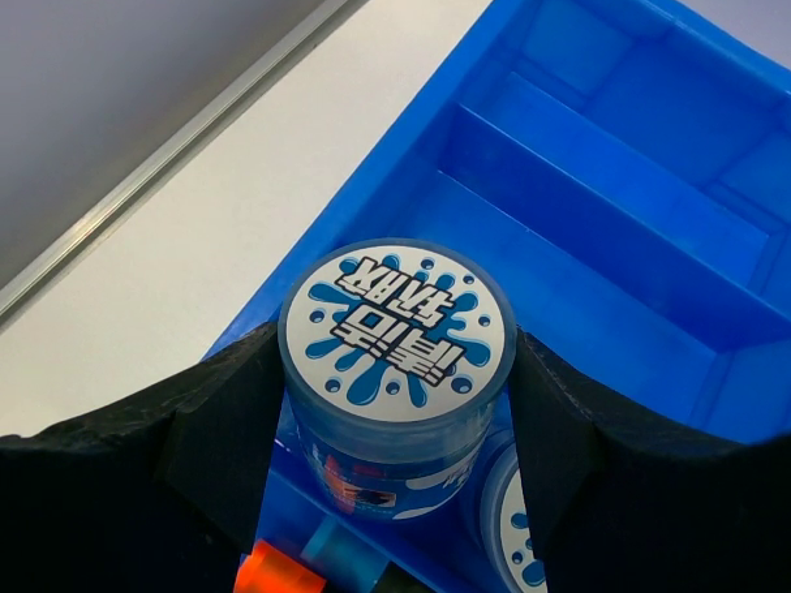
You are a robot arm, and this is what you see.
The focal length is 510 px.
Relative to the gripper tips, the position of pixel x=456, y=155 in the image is higher.
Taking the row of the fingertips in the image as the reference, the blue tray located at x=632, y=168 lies above it.
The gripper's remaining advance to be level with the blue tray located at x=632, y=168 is 15.7 cm.
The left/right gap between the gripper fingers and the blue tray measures 12.9 cm right.
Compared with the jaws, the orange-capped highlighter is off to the left.
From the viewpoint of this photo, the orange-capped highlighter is 19.9 cm away.
